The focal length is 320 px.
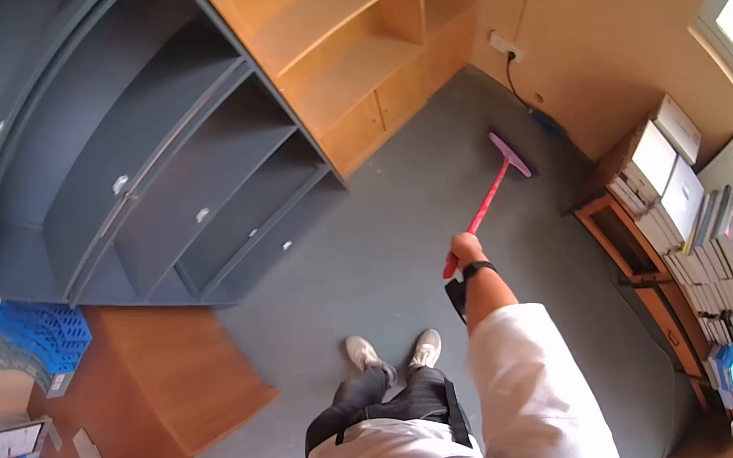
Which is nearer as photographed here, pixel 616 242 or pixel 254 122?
pixel 254 122

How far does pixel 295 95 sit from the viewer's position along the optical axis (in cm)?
108.2

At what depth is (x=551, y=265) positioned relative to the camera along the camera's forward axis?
4.066 feet

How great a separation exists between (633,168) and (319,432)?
1.18m

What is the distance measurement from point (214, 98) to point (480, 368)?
674 mm

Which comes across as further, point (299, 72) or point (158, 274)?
point (299, 72)

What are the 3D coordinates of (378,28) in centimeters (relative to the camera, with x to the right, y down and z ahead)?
(6.1, -77.7, 107.9)

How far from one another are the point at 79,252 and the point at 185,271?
0.43 m

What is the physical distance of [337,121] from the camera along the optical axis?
1.16 meters

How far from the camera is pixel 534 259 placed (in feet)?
4.12

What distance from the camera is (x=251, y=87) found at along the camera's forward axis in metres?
0.78

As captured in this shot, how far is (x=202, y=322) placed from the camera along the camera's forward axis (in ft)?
4.42

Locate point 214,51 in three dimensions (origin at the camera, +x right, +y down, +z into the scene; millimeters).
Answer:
(-381, -460, 669)

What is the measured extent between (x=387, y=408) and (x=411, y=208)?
1001 mm

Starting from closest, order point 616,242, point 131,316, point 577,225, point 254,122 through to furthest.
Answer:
point 254,122
point 131,316
point 616,242
point 577,225

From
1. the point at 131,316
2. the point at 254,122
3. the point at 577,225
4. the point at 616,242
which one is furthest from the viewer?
the point at 577,225

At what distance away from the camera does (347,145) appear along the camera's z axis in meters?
1.32

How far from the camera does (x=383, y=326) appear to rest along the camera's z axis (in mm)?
1428

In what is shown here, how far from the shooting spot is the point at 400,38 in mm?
1104

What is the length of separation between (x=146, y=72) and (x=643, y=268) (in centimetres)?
187.4

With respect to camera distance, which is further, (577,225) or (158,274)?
(577,225)

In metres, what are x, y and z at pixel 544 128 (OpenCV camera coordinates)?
(0.950, -0.525, 1.459)

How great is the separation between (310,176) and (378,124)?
43.3 centimetres
